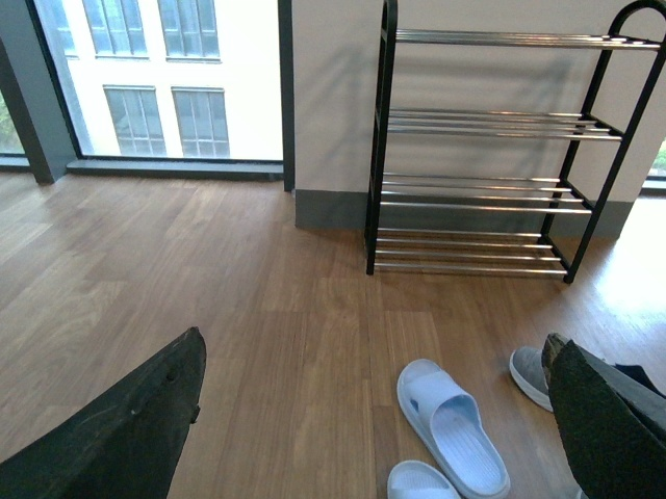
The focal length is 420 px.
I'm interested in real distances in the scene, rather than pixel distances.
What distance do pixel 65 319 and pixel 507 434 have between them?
85.6cm

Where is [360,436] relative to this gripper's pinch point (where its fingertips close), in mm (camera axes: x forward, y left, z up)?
(537, -34, -259)

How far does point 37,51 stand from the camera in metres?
1.419

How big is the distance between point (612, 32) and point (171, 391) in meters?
1.169

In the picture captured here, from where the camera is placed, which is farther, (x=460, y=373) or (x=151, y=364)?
(x=460, y=373)

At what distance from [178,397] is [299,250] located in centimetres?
99.3

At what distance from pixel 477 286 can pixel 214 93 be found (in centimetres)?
133.3

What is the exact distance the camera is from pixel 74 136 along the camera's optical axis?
1.609m

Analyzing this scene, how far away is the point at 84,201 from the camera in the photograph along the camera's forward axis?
1.325m

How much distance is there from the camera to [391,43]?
71.3 cm

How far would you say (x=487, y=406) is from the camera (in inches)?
27.22

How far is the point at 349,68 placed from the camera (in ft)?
3.291

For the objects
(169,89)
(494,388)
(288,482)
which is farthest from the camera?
(169,89)

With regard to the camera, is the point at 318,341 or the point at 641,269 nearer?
the point at 318,341

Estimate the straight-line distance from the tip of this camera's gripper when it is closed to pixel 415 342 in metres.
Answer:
0.729

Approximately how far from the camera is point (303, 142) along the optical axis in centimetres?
110.7

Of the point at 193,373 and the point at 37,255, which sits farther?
the point at 37,255

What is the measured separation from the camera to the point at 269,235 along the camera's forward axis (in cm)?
114.7

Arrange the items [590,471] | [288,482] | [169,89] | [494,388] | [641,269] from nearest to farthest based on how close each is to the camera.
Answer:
[590,471] < [288,482] < [494,388] < [641,269] < [169,89]

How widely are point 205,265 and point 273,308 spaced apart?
24.3cm

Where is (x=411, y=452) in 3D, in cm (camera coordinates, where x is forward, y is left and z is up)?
(61.9, -11.8, -29.7)

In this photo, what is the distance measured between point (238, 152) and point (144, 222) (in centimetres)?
76.0

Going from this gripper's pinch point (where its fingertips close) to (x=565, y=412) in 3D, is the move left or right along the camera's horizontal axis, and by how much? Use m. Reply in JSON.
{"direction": "right", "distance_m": 0.040}

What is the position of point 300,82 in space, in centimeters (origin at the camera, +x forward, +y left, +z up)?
(102.2, 8.0, 42.5)

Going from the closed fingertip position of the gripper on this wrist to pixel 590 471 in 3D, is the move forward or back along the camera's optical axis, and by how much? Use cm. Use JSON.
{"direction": "back", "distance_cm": 2.2}

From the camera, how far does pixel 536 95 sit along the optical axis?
3.310 ft

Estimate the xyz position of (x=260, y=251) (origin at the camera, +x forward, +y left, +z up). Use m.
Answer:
(1.074, 0.185, 0.010)
